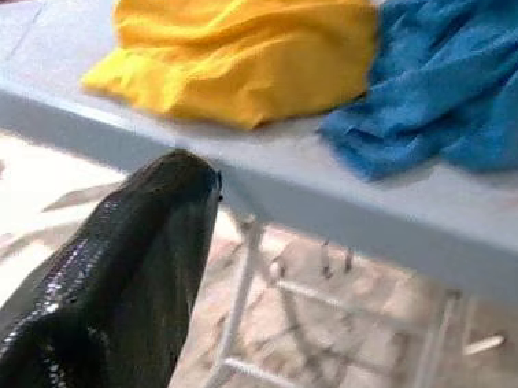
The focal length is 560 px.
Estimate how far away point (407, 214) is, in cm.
29.2
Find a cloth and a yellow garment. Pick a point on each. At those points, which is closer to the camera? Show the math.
Cloth: at (474, 73), depth ~ 33.9 cm
Yellow garment: at (255, 48), depth ~ 38.3 cm
Comparison: 33.9 < 38.3
Closer to the camera: cloth
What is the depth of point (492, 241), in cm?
28.0
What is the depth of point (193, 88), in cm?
36.1
